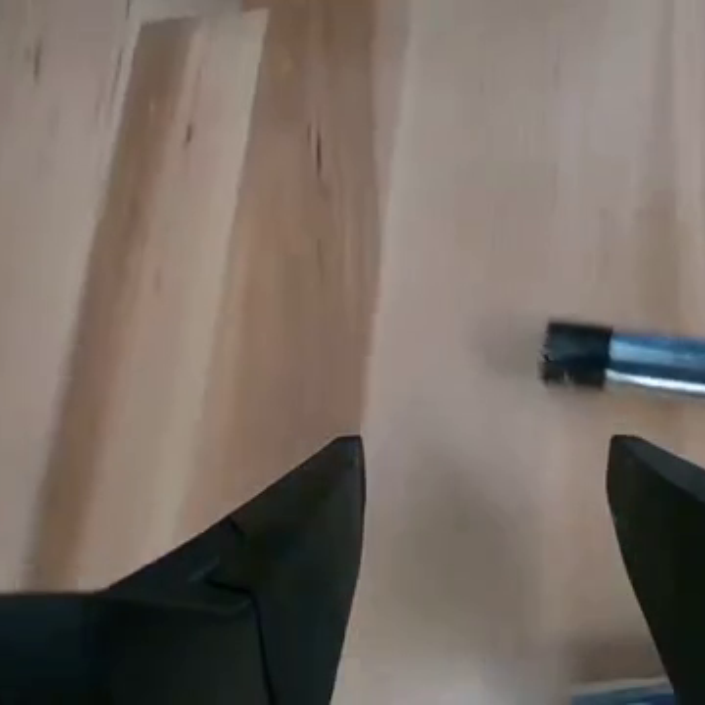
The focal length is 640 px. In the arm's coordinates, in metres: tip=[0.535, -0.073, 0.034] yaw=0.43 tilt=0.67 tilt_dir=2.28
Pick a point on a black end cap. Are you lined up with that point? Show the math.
Black end cap: at (576, 355)
Where the gripper would land if it went straight down: (513, 476)
Gap right in the picture ≈ 0.014 m
Gap up in the picture ≈ 0.024 m
Picture right, in the arm's axes = (cos(yaw), sin(yaw)) = (cos(0.43), sin(0.43)) = (0.909, 0.417)
Picture up, in the arm's axes = (-sin(yaw), cos(yaw)) = (-0.417, 0.909)
Move = gap right · picture right + gap up · picture up = 0.014 · (0.909, 0.417) + 0.024 · (-0.417, 0.909) = (0.003, 0.028) m
New position = tip + move = (0.535, -0.073) + (0.003, 0.028) = (0.538, -0.045) m
Length of the move = √(0.003² + 0.028²) = 0.028 m
Lined up (within 0.02 m)? 0.028 ≥ 0.02, so no
